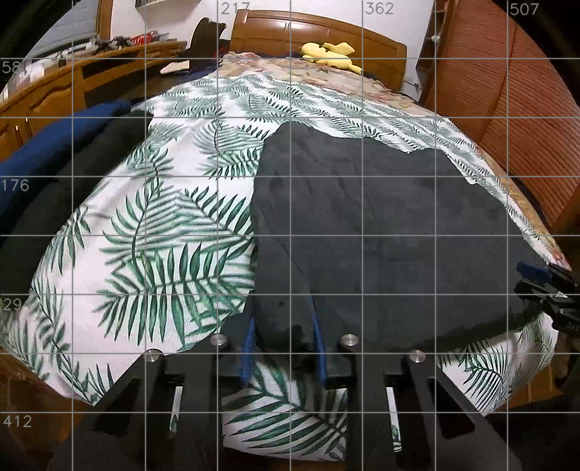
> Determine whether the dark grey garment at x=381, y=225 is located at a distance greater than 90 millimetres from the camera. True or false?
true
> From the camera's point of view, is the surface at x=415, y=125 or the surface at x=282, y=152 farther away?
the surface at x=415, y=125
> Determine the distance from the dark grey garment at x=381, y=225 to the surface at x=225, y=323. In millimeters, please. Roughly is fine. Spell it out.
one hundred thirty-six millimetres
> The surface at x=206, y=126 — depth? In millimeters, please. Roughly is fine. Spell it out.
two hundred ninety-four millimetres
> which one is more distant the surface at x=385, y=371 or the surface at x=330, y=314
the surface at x=330, y=314
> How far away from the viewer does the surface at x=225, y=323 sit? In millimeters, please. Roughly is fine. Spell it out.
ninety-two millimetres
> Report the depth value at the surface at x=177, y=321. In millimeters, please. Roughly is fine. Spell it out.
one hundred four millimetres
